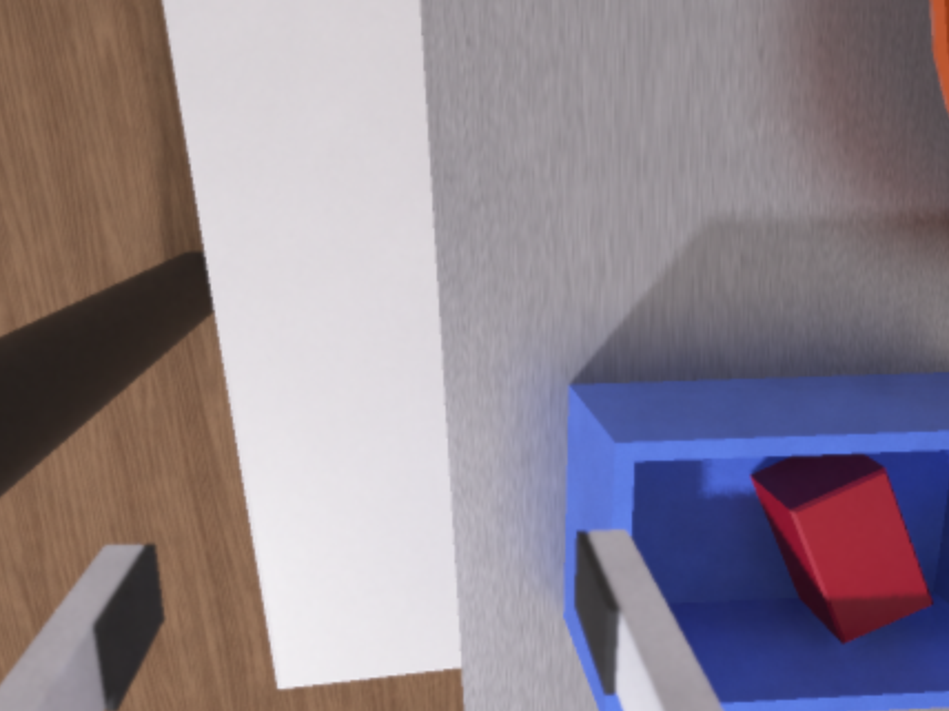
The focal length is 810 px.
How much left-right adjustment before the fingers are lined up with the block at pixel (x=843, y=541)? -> 14.3cm right
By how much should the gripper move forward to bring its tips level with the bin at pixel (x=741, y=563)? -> 12.9cm
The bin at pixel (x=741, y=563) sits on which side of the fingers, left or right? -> right
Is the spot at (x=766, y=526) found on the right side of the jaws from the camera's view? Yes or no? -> yes
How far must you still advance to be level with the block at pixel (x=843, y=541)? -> 9.9cm
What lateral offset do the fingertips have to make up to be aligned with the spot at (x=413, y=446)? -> 0.8cm right
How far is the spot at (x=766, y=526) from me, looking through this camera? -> 28.6cm
